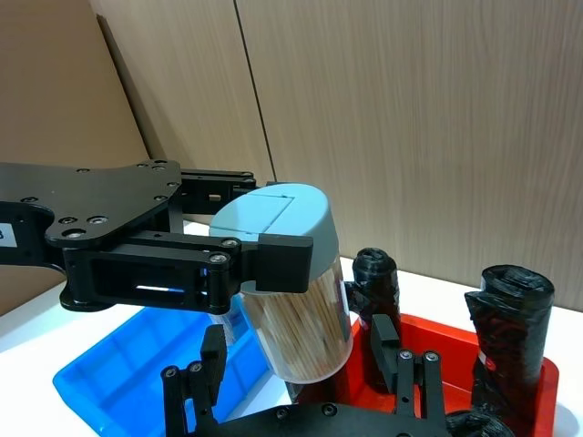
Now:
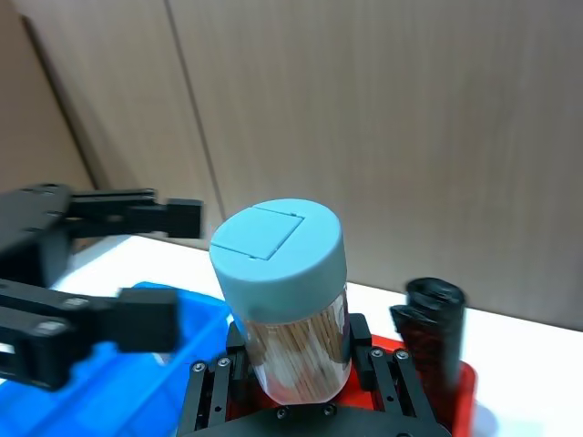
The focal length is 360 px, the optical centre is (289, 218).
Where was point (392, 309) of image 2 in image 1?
[467, 295]
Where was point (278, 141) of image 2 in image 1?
[339, 127]
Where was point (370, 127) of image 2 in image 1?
[439, 110]
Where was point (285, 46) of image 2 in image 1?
[351, 30]
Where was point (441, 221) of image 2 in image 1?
[514, 210]
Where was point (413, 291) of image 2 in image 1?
[490, 278]
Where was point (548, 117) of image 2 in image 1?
out of view
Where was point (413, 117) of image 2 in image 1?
[487, 99]
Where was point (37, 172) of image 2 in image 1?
[108, 160]
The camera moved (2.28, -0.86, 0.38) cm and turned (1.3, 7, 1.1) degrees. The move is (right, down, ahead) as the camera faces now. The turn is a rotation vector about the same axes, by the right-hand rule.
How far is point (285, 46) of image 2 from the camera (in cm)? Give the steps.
Same point in image 1: (351, 30)
Lens distortion: small
Without the rotation = (351, 30) rotated by (-1.3, -7, -1.1) degrees = (303, 42)
Shift in x = 303 - 285 = 18 px
Pixels from centre = 303 - 289 = 14 px
Depth = (focal length · move right - pixels from centre · move ahead) / shift = (360 · 2.28 - 14 · 0.38) / 18 = (820.8 - 5.32) / 18 = 815.48 / 18 = 45.3 cm
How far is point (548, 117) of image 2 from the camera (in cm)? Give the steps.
Same point in image 1: out of view, so can't triangulate
Depth ≈ 34.2 cm
